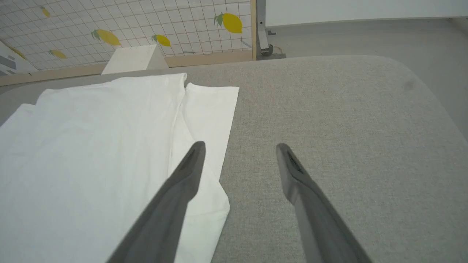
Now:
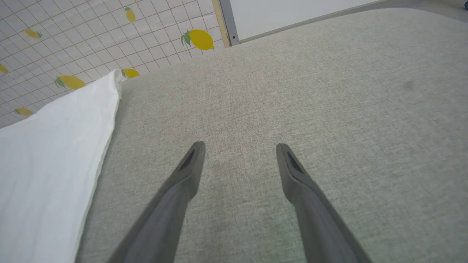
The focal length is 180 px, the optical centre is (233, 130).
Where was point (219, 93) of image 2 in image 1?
[249, 109]
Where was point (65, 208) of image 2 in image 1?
[164, 157]
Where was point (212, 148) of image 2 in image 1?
[242, 143]
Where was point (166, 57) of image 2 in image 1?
[196, 32]
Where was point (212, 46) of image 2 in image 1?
[240, 31]
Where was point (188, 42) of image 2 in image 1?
[220, 23]
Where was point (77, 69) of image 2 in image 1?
[114, 26]
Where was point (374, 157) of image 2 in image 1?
[315, 165]
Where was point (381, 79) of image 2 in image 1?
[339, 125]
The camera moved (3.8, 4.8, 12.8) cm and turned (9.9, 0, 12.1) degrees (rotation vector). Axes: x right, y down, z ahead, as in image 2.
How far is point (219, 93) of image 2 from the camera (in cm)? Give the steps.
Same point in image 1: (249, 109)
Lens distortion: small
With the camera's turn undone = (249, 109) rotated by (-9.9, 0, -12.1) degrees = (247, 137)
Parallax in y = 137 − 93 = 44 px
Pixels from centre = 137 − 130 = 7 px
Depth = (focal length × move down − pixels from centre × move ahead) ÷ parallax = (180 × 4.8 − 7 × 12.8) ÷ 44 = (864 − 89.6) ÷ 44 = 774.4 ÷ 44 = 17.6 cm
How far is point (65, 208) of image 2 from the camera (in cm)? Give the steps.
Same point in image 1: (164, 157)
Lens distortion: too large to triangulate
Depth by eye ≈ 13.1 cm
